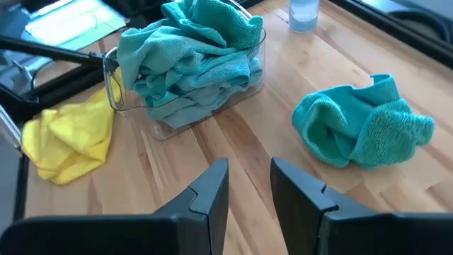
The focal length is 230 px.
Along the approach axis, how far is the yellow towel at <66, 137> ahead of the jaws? Roughly 0.287 metres ahead of the tips.
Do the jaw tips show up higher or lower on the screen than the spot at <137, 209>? The jaw tips are higher in the photo.
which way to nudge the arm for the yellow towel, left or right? Left, no doubt.
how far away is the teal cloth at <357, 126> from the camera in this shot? 0.287 metres or so.
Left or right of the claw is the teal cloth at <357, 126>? Should be right.
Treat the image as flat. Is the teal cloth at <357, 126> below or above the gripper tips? The teal cloth at <357, 126> appears above the gripper tips in the image.
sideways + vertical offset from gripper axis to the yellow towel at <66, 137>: It's 0.310 metres left and 0.107 metres down in the gripper's frame.
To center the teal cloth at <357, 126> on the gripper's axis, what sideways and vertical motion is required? To line the gripper up with the teal cloth at <357, 126> in its own frame, it should move 0.150 metres right and 0.043 metres down.
